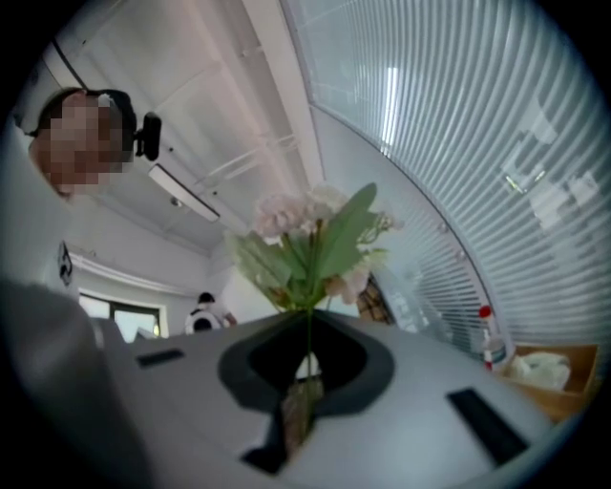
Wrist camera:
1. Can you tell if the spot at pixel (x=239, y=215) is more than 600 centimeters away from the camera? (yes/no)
no
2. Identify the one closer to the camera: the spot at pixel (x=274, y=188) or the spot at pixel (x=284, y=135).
the spot at pixel (x=284, y=135)
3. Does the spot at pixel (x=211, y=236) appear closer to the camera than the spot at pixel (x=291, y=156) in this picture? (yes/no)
no
